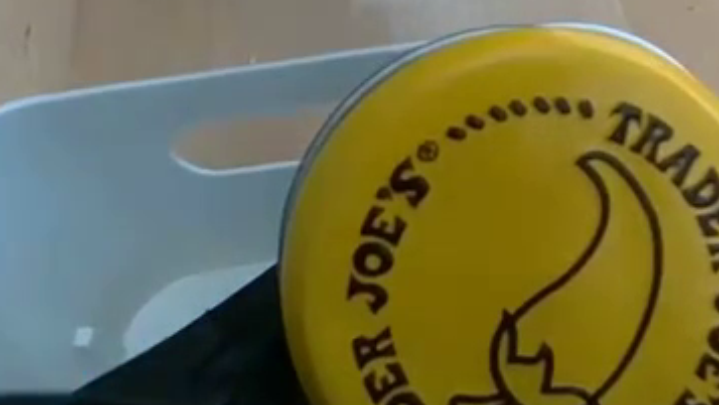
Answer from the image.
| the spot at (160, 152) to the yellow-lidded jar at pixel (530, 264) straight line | 9.1 cm. |
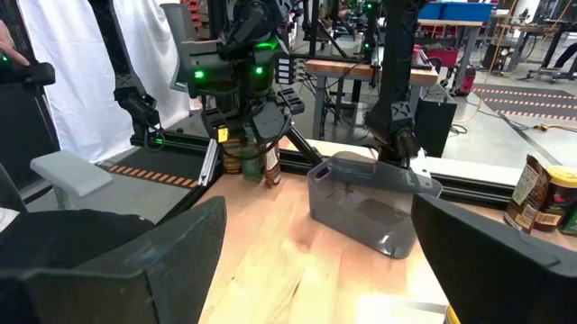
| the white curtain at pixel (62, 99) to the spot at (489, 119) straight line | 417.6 cm. |
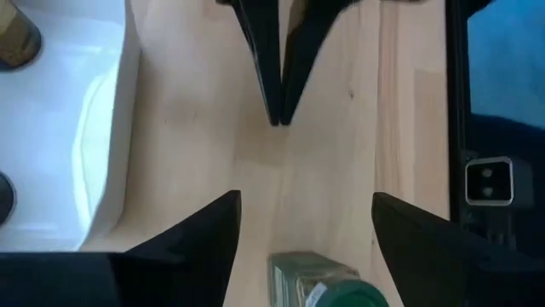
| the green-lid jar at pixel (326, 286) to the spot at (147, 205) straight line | 15.4 cm. |
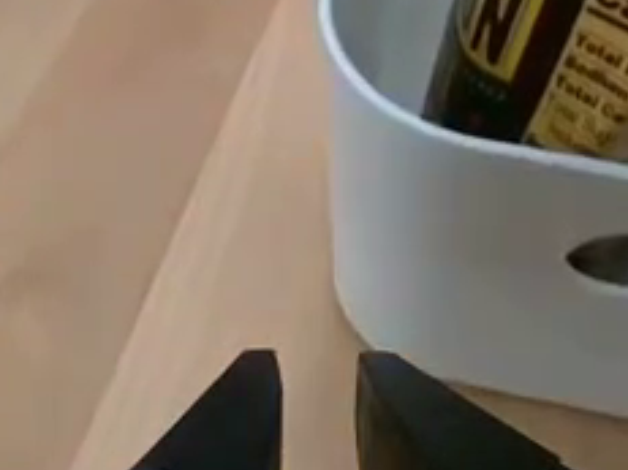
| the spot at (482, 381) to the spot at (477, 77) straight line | 6.3 cm. |
